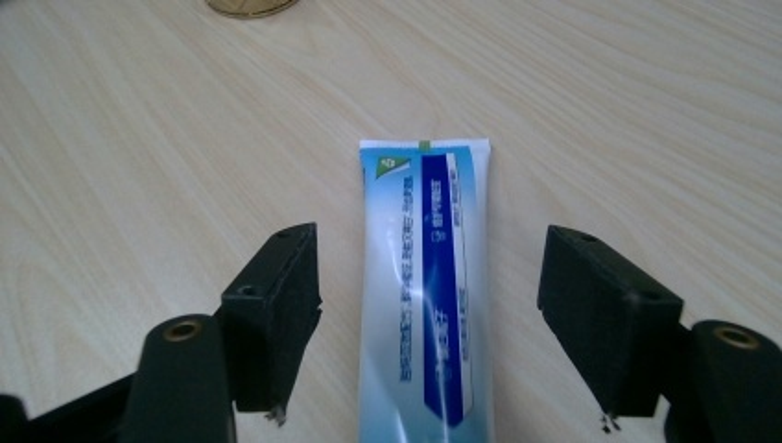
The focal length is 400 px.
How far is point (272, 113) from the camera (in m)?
0.207
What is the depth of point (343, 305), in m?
0.160
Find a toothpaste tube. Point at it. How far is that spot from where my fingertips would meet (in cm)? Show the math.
Where the fingertips would meet: at (422, 244), depth ≈ 11.2 cm
Toothpaste tube: at (425, 386), depth ≈ 12.7 cm
Forward = object depth − fingertip depth = 12.7 − 11.2 = 1.5 cm
Right of the fingertips ≈ 0.2 cm
Down from the fingertips ≈ 4.6 cm
Straight-line distance = √(forward² + right² + down²) = √(1.5² + 0.2² + 4.6²) = 4.8 cm
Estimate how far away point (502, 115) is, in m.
0.198
